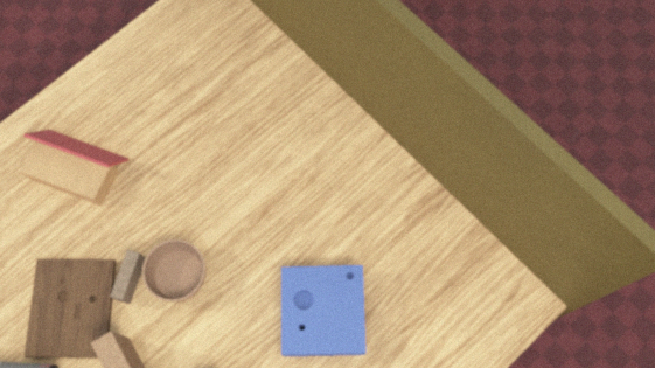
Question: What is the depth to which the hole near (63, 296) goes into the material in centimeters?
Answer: around 0.6 centimeters

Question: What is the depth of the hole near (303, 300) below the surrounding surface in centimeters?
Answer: around 1.1 centimeters

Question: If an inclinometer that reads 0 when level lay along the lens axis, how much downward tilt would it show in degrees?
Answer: around 72°

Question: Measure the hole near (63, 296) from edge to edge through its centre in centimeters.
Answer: around 1.8 centimeters

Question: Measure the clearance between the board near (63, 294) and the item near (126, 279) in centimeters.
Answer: around 0.9 centimeters

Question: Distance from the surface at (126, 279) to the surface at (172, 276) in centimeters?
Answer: around 7.3 centimeters

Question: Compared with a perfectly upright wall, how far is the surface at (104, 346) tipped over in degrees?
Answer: around 90°

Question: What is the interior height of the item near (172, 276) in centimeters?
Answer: around 3.6 centimeters

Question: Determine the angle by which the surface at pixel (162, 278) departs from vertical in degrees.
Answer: around 90°

